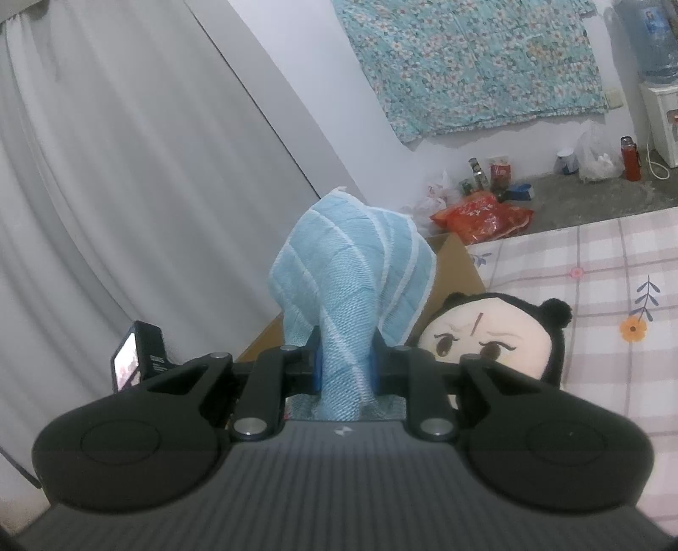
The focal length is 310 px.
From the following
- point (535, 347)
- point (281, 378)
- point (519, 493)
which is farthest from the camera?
point (535, 347)

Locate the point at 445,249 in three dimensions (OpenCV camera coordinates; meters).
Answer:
(0.139, -0.018, 0.408)

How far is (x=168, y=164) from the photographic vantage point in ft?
3.923

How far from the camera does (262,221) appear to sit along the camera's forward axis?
1.465 meters

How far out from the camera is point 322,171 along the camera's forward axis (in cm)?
158.5

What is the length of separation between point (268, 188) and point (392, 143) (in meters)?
0.797

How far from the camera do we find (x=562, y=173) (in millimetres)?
1354

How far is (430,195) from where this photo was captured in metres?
1.660

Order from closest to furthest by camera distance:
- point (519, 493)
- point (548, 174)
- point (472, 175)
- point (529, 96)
point (519, 493)
point (529, 96)
point (548, 174)
point (472, 175)

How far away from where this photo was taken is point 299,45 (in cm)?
138.2

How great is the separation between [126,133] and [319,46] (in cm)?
113.1

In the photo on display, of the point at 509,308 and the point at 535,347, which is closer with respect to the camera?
the point at 535,347

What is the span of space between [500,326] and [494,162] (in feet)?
5.535

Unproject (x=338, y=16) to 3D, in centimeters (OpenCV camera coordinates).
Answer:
(-2.7, -153.7, 151.2)

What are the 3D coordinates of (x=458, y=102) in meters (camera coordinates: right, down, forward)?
(0.643, -0.899, 1.508)

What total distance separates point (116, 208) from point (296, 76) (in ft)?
3.432

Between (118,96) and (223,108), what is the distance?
1.862 feet

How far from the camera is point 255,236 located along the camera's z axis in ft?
4.695

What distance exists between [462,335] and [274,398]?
0.783 ft

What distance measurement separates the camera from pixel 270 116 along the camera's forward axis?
60.19 inches

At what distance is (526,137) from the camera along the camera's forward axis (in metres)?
1.418

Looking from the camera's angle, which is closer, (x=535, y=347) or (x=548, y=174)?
(x=535, y=347)

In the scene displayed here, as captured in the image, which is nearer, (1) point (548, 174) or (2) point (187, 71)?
(2) point (187, 71)
